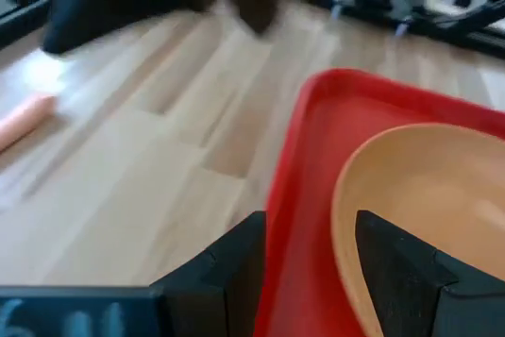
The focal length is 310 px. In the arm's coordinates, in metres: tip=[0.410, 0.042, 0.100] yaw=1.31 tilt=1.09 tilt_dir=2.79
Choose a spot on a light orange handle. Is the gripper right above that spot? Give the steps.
Light orange handle: at (25, 117)
Spot straight below the gripper: (273, 323)
Error right in the picture ≈ -0.210 m
Error up in the picture ≈ 0.140 m
Picture right, in the arm's axes = (cos(yaw), sin(yaw)) = (cos(1.31), sin(1.31)) = (0.258, 0.966)
Picture up, in the arm's axes = (-sin(yaw), cos(yaw)) = (-0.966, 0.258)
Move = error right · picture right + error up · picture up = -0.210 · (0.258, 0.966) + 0.140 · (-0.966, 0.258) = (-0.189, -0.167) m
Target = tip + move = (0.410, 0.042) + (-0.189, -0.167) = (0.221, -0.125) m
Distance to move = √((-0.189)² + (-0.167)²) = 0.252 m
Lined up (within 0.02 m)? 0.252 ≥ 0.02, so no
